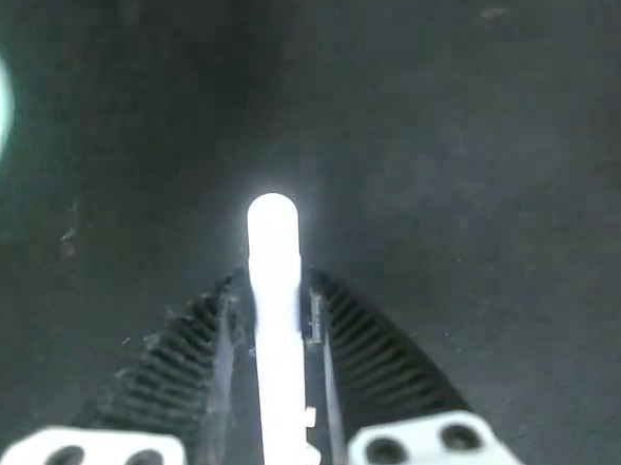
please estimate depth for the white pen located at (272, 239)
12.2 centimetres.
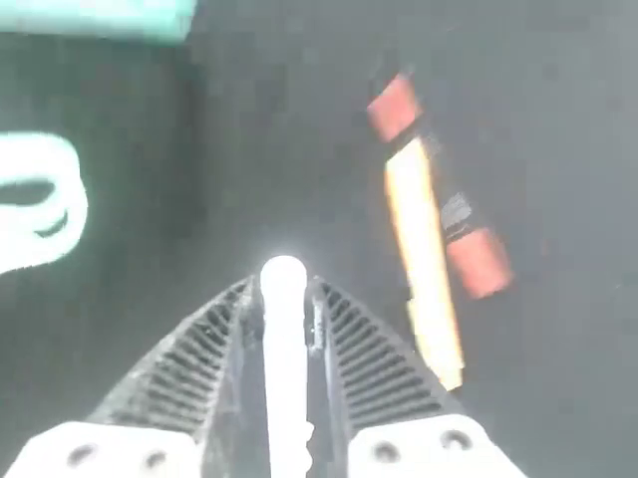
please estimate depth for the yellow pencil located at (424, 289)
29.0 centimetres.
